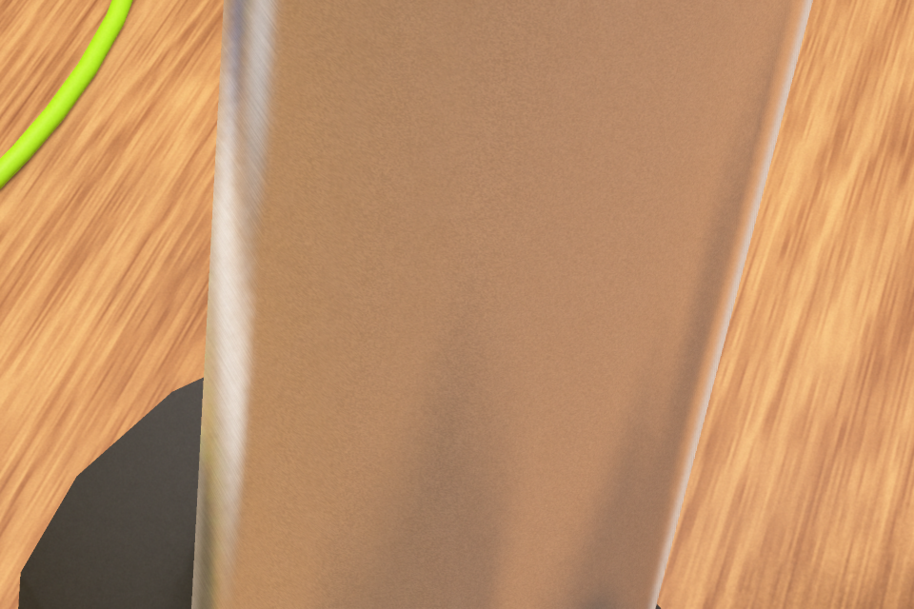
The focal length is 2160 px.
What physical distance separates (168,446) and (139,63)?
1.051 ft

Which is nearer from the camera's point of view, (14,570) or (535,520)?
(535,520)

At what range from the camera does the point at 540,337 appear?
27.5 cm

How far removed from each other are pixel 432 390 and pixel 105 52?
0.414m

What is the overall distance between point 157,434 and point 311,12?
13.7 cm

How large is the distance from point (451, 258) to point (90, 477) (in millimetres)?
131

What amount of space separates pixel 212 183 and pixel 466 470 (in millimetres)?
357

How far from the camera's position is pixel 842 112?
2.141 feet

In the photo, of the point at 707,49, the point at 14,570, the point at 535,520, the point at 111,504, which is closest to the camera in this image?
the point at 707,49

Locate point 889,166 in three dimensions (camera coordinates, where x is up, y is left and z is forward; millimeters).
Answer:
(40, -127, 635)

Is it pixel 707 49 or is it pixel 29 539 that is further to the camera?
pixel 29 539

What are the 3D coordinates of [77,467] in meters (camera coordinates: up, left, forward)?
(-0.042, 0.098, 0.556)

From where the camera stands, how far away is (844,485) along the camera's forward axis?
548 mm

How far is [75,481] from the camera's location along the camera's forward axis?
0.378 meters

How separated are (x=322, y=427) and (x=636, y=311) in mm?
47

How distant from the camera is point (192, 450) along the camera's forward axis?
1.216 feet

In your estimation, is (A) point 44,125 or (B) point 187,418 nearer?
(B) point 187,418

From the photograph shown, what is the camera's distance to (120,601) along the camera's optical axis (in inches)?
14.39

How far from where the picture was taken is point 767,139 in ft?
0.930

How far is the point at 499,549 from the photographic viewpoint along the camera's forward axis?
300 mm

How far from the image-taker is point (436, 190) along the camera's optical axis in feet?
0.856

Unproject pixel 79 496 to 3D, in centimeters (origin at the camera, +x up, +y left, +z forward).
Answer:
(-3.3, 6.6, 37.7)

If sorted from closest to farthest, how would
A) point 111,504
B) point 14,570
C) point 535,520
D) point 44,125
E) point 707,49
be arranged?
point 707,49
point 535,520
point 111,504
point 14,570
point 44,125
